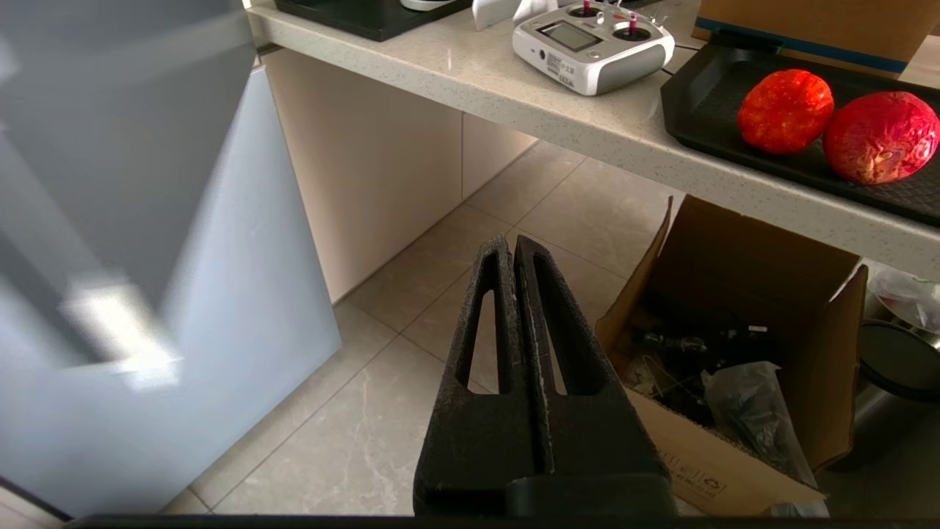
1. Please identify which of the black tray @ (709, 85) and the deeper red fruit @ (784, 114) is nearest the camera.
Pretty sure it's the deeper red fruit.
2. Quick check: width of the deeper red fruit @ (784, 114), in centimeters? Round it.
8 cm, roughly.
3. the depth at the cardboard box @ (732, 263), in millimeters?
It's roughly 1189 mm from the lens.
